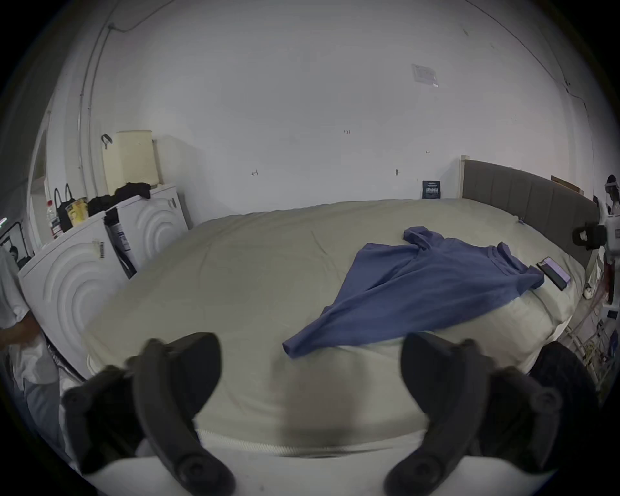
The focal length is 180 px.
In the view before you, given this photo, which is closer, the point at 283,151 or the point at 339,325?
the point at 339,325

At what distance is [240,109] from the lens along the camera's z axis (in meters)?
0.94

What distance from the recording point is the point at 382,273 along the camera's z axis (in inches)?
17.04

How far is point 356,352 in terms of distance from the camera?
0.27 m

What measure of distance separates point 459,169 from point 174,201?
2161 mm

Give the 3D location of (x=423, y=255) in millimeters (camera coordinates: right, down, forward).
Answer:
(335, 20, 479)

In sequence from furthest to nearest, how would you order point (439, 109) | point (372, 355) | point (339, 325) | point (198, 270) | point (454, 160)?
1. point (454, 160)
2. point (439, 109)
3. point (198, 270)
4. point (339, 325)
5. point (372, 355)

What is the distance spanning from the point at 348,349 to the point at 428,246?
0.41 metres

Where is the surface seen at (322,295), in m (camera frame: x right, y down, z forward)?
(0.027, 0.107, 0.411)

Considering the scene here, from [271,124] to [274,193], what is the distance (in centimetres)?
47.8

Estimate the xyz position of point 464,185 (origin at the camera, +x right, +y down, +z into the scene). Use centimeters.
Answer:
(118.9, -48.8, 103.1)

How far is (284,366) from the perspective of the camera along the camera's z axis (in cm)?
26.3

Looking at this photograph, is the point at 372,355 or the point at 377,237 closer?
the point at 372,355

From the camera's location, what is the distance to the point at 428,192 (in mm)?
1182

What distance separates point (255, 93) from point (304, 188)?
756 millimetres

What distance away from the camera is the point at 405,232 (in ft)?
1.95

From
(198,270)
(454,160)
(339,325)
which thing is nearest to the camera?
(339,325)

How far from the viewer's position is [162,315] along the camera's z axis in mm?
372

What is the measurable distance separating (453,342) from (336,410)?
235 mm

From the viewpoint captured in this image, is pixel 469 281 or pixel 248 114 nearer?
pixel 469 281

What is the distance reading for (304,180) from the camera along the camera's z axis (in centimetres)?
117.2

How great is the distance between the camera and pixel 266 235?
2.497ft

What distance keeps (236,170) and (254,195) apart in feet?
0.72
